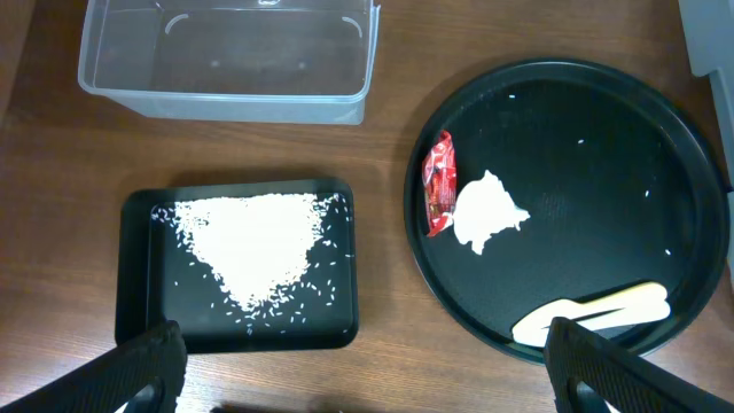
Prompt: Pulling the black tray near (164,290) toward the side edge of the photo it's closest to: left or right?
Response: left

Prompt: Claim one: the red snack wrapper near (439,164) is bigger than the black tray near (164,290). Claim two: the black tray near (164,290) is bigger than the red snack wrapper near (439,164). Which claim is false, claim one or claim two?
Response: claim one

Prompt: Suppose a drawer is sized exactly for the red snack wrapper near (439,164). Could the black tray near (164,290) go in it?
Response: no

